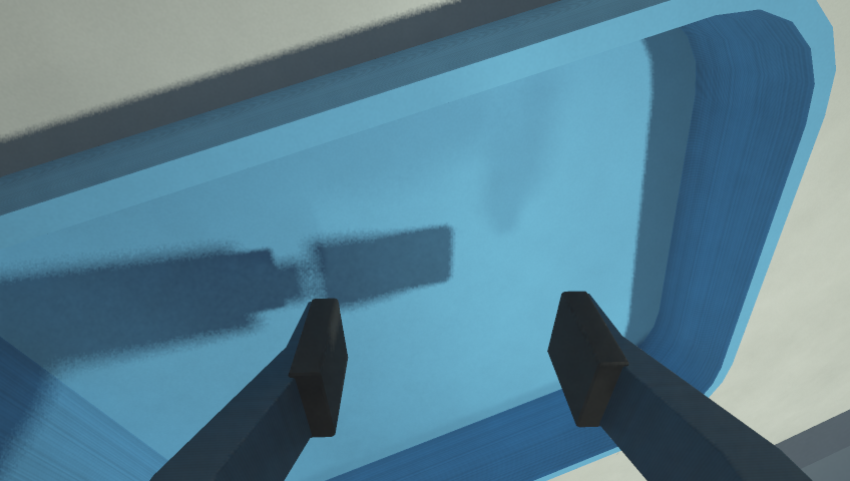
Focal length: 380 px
### Tool tip moves 2 centimeters along its heading. Still short of the tray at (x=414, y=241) afterwards?
Yes

### Is the tray right of the gripper or left of it?
Horizontally, the tray is offset from the gripper to the left.

### How far is the point at (x=483, y=433) laterally from where the fingertips are? Report lengths in cm.
I need to move sideways to line up with the point at (x=483, y=433), and the move is 2.7 centimeters right.

